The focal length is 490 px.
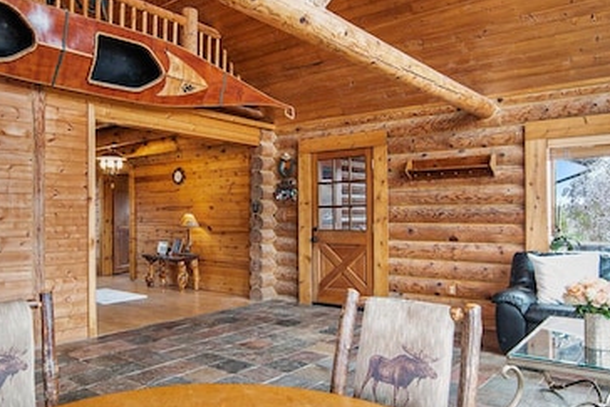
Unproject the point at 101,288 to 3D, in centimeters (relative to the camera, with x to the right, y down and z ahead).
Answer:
(-344, 144, 784)

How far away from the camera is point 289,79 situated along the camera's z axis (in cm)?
650

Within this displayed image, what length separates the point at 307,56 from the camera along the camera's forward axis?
19.9ft

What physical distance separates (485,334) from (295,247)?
9.04ft

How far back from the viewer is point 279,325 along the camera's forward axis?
18.0 feet

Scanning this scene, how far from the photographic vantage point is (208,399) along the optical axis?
139cm

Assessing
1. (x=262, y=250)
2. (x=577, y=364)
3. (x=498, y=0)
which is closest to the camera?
(x=577, y=364)

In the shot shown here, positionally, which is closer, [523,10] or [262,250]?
[523,10]

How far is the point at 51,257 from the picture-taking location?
14.7 feet

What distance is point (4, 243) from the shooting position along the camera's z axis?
13.5 ft

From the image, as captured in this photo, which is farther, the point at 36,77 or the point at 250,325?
the point at 250,325

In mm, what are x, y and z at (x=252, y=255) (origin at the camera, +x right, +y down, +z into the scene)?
(-820, 780, 7235)

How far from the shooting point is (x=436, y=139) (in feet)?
19.9

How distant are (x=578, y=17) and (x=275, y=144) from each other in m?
4.00

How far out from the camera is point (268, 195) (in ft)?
23.9

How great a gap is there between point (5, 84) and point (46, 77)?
54 centimetres

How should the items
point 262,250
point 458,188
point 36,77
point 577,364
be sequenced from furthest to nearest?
point 262,250
point 458,188
point 36,77
point 577,364

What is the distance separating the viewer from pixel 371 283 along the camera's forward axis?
643 centimetres

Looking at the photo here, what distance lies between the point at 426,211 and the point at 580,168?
1621 millimetres

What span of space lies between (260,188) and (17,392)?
5.86 meters

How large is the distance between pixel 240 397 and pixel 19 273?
372 centimetres

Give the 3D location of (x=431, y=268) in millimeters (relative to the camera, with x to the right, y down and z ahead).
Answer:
(1463, 784, 6041)
